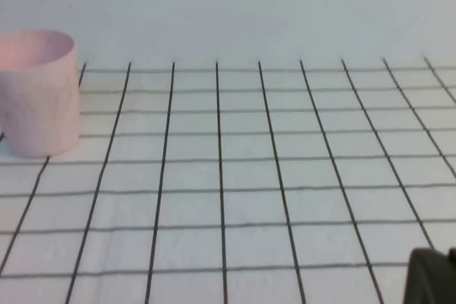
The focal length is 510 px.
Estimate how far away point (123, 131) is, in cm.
48.6
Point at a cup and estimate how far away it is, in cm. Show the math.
Location: (30, 91)
Edges: (22, 30), (35, 157)
Size in pixels = sqrt((35 - 22)**2 + (157 - 30)**2) = 128 px
Physical size ~ 11.1 cm
Distance from the camera = focal length * physical size / size in pixels = 510 * 11.1 / 128 = 44.2 cm
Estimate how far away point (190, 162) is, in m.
0.452
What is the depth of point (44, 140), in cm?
44.1
